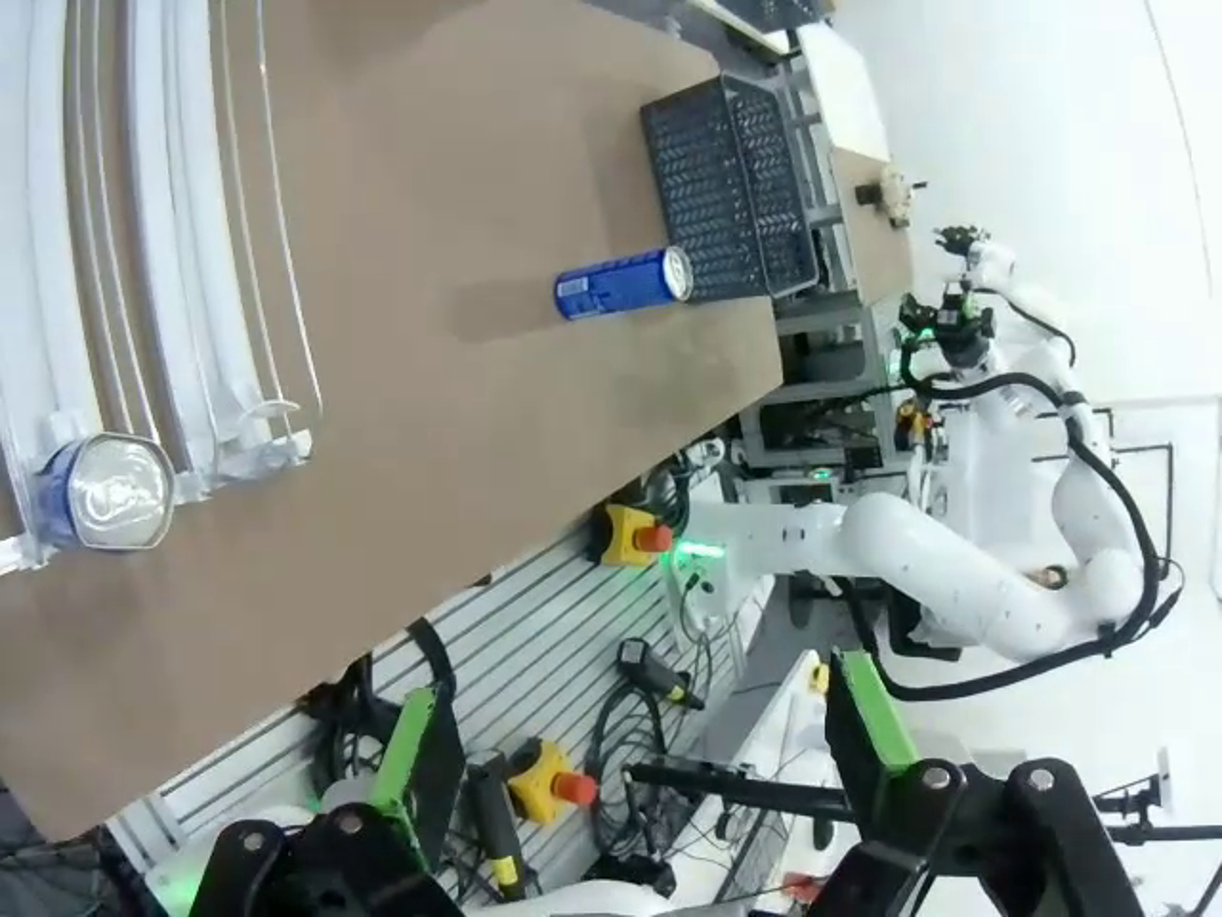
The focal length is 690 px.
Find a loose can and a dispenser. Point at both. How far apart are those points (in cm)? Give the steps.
Loose can: at (625, 285), depth ≈ 63.7 cm
Dispenser: at (161, 230), depth ≈ 34.5 cm
Gap in the image plane ≈ 29.5 cm
Depth gap = 63.7 − 34.5 = 29.2 cm
Total distance = √(gap in the image plane² + depth gap²) = √(29.5² + 29.2²) = 41.5 cm
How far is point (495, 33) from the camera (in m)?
0.597
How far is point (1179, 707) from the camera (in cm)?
220.3
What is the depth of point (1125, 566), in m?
0.722
